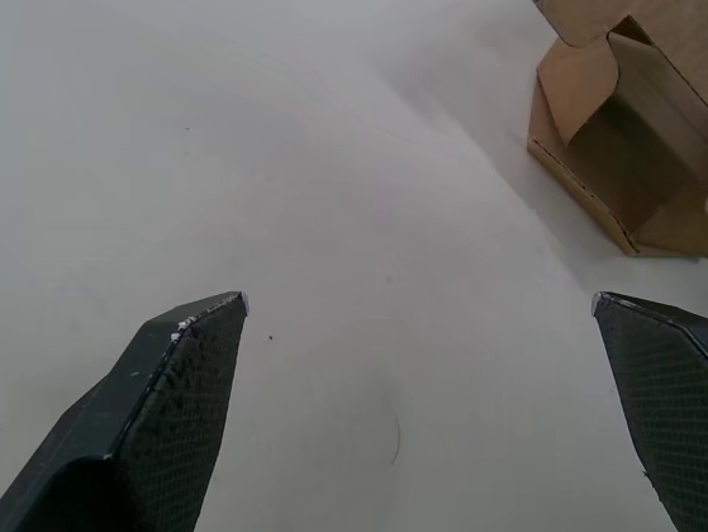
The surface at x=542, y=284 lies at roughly 16 cm from the camera.
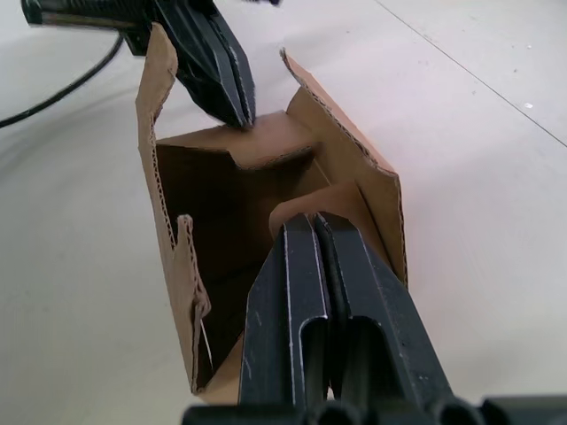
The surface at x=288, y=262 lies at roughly 7 cm from the camera.
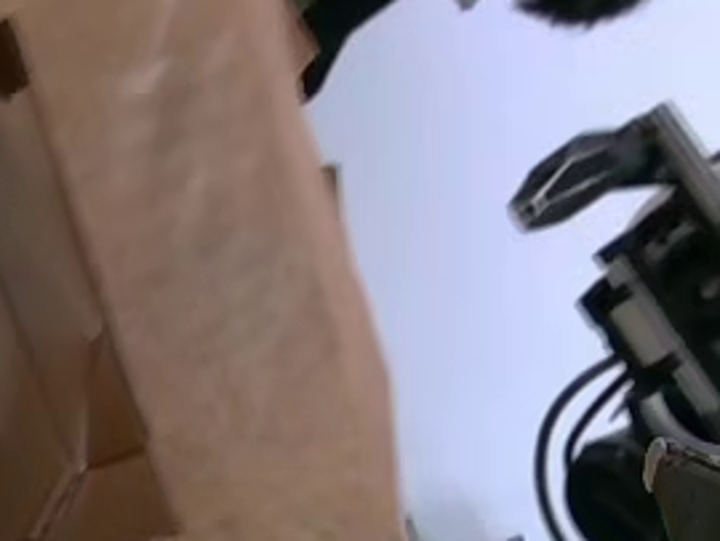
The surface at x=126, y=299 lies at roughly 10 cm from the camera.
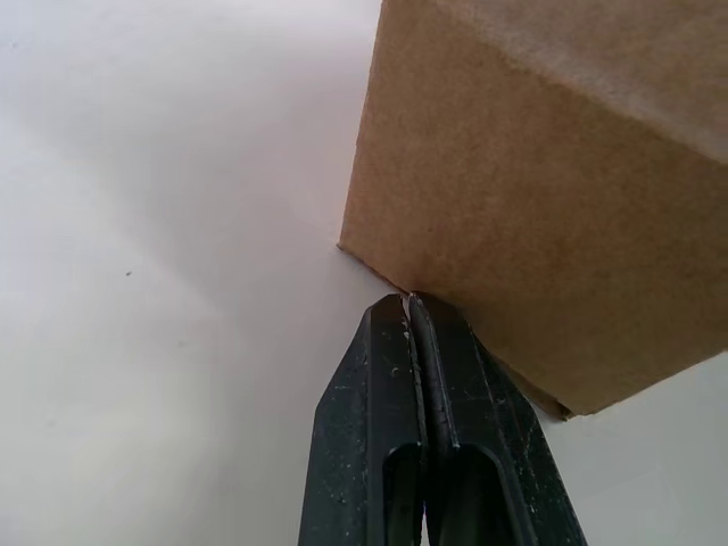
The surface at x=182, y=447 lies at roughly 9 cm from the camera.
